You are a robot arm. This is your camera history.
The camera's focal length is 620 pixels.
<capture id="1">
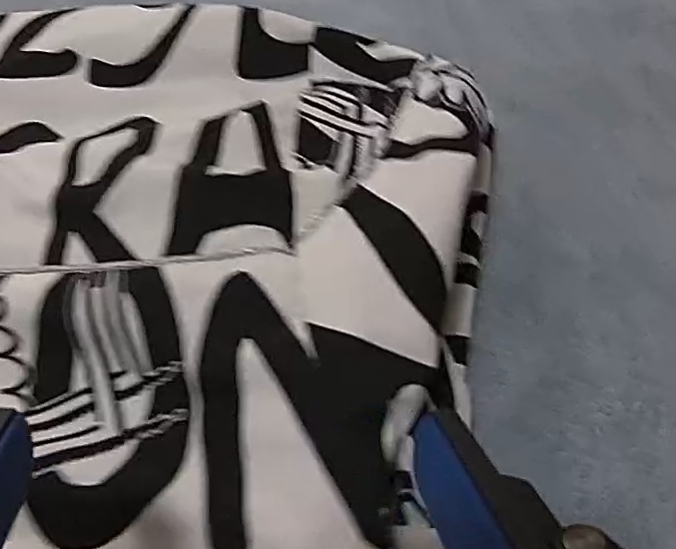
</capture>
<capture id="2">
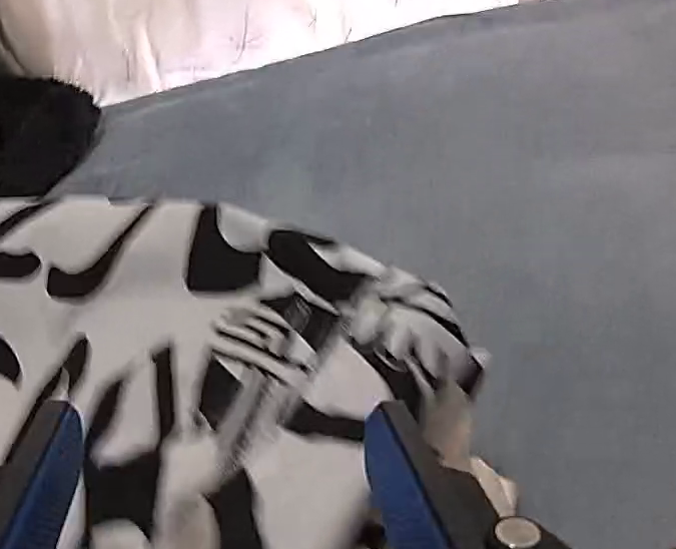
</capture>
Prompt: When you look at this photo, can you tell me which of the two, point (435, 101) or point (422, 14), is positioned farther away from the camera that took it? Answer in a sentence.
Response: Point (422, 14) is farther.

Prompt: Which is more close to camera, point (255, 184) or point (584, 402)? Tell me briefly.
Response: Point (584, 402), by the look of it.

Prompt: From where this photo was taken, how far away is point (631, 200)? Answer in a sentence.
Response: I'd estimate 454 millimeters.

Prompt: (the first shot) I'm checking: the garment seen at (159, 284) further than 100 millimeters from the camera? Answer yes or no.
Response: yes

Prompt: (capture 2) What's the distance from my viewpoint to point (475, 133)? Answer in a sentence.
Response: It's about 587 millimeters away.

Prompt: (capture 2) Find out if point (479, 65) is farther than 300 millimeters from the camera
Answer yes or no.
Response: yes

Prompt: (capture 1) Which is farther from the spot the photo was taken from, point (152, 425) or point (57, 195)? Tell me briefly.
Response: Point (57, 195).

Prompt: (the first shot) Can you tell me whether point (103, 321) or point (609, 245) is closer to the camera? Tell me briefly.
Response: Looks like point (103, 321).

